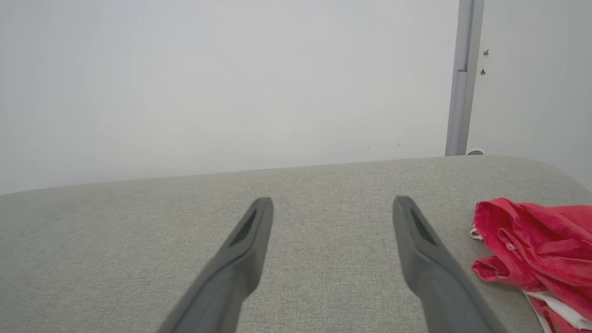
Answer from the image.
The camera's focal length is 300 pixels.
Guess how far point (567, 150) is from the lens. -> Approximately 596 mm
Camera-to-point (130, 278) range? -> Approximately 316 mm
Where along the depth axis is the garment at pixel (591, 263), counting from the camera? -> Approximately 180 mm
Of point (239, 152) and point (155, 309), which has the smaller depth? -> Point (155, 309)
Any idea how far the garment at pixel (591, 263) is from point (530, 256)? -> Approximately 42 mm
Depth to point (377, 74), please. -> Approximately 558 mm
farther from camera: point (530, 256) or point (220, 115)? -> Point (220, 115)
